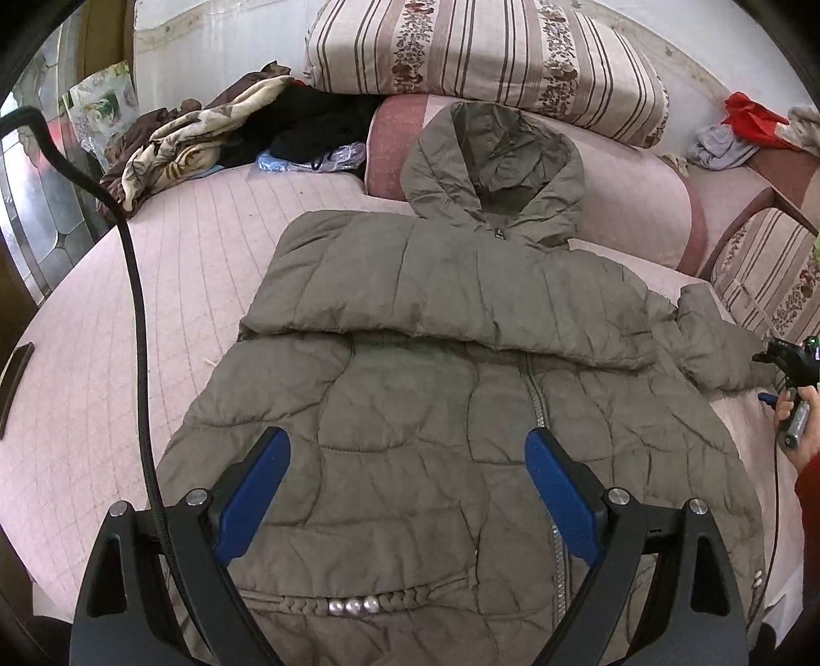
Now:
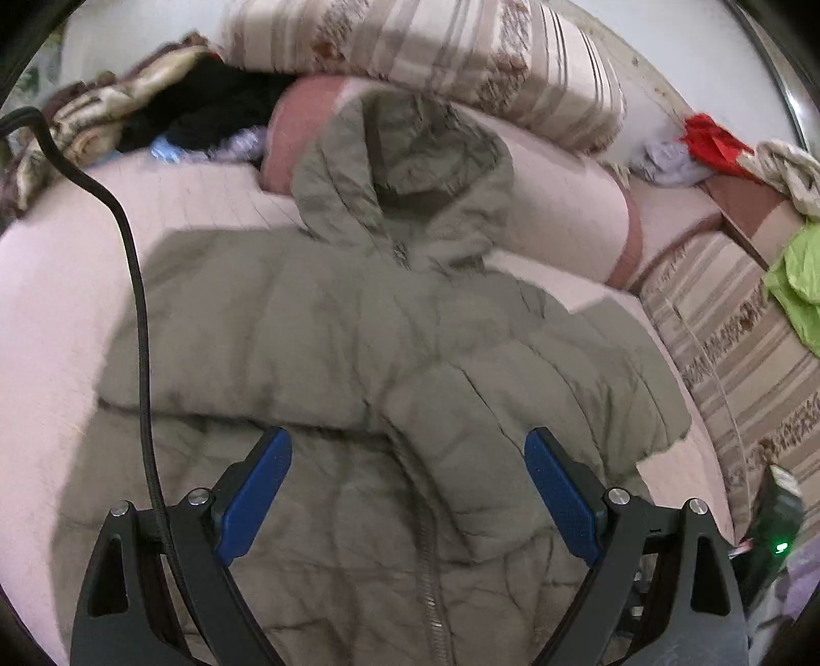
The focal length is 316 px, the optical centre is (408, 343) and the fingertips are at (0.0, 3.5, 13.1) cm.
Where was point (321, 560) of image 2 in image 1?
[457, 451]
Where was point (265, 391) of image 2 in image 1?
[414, 308]
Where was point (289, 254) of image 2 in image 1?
[415, 226]
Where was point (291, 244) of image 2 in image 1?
[414, 220]
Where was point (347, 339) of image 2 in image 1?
[472, 281]
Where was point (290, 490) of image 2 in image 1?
[431, 389]
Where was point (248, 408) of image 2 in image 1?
[399, 320]
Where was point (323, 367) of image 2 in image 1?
[458, 294]
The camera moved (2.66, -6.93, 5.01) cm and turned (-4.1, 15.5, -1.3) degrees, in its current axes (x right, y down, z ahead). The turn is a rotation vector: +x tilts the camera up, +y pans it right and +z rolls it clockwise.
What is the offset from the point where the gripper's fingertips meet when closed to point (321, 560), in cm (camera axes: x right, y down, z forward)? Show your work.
Same point in image 1: (457, 451)
Lens distortion: too large to triangulate
Estimated depth ≈ 14.2 cm
Right of the camera ≈ -4.9 cm
Down from the camera ≈ 12.2 cm
From the fingertips = (right, down, depth) − fingertips = (-4.9, 12.2, 14.2) − (0.0, 3.5, 13.1) = (-4.9, 8.7, 1.1) cm
Between the fingers? no
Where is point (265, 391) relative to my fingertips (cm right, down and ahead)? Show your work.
Same point in image 1: (414, 308)
Lens distortion: small
With the camera's turn undone = (414, 308) rotated by (4.1, -15.5, 1.3) degrees = (327, 282)
Parallax in y = 282 − 391 = -109 px
Pixels from centre = 282 − 343 = -61 px
Depth = (focal length × move down − pixels from centre × move ahead) ÷ parallax = (316 × (-6.93) − (-61) × 5.01) ÷ (-109) = (-2189.88 − (-305.61)) ÷ (-109) = -1884.27 ÷ (-109) = 17.3 cm
Right of the camera ≈ -8.5 cm
Down from the camera ≈ 2.9 cm
From the fingertips = (right, down, depth) − fingertips = (-8.5, 2.9, 17.3) − (0.0, 3.5, 13.1) = (-8.5, -0.6, 4.2) cm
Between the fingers? no
